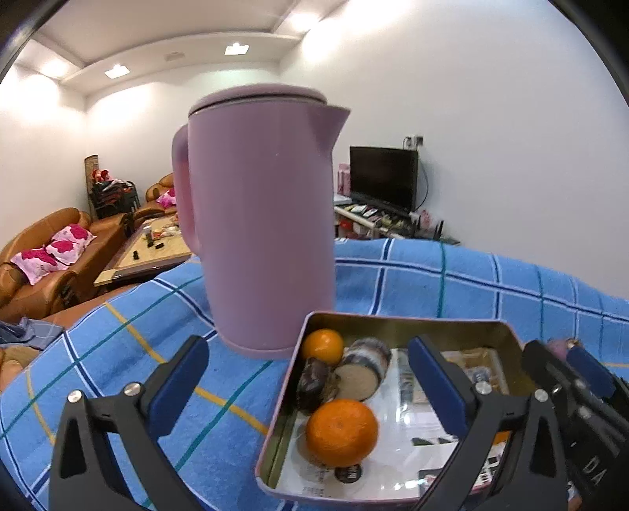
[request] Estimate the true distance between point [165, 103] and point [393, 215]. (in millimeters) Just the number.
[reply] 3939
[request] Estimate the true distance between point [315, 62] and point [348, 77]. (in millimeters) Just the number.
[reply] 891
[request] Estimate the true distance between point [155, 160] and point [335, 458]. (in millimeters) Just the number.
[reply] 4354
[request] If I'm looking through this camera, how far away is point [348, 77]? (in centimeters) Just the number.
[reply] 187.9
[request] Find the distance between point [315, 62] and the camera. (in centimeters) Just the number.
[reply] 228.0
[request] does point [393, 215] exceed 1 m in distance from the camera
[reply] yes
